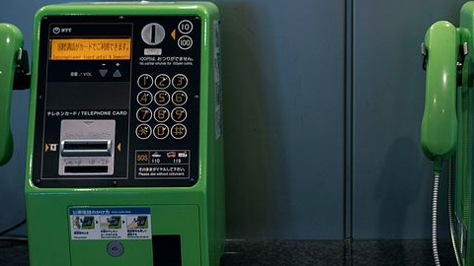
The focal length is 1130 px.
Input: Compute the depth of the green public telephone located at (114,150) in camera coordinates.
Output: 5.1 feet, roughly.
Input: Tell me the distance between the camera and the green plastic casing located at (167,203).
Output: Around 5.1 feet.
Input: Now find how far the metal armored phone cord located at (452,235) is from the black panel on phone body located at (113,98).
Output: Best guess: 1.7 feet.
